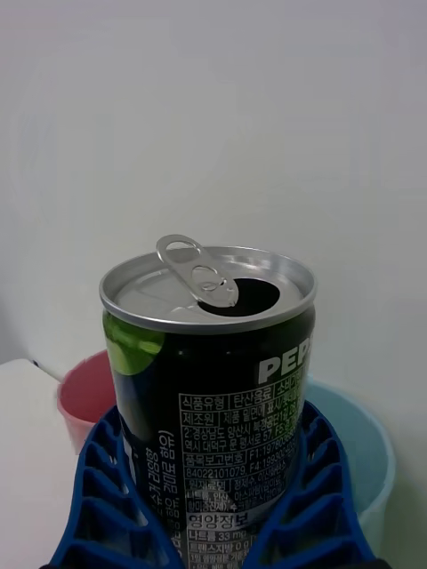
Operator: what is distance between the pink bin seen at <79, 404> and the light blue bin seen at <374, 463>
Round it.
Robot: A straight line from the pink bin seen at <79, 404> to the light blue bin seen at <374, 463> would be 30 centimetres long.
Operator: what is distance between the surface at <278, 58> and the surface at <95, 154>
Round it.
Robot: A straight line from the surface at <278, 58> to the surface at <95, 154> would be 27 centimetres long.
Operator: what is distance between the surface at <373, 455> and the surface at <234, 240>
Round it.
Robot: A straight line from the surface at <373, 455> to the surface at <234, 240> would be 22 centimetres long.
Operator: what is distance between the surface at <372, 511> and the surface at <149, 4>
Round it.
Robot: A straight line from the surface at <372, 511> to the surface at <149, 4> would be 45 centimetres long.
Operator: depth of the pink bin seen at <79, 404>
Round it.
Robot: Along the camera's viewing axis, the pink bin seen at <79, 404> is 39 centimetres out.
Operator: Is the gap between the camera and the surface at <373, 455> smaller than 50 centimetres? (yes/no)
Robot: yes
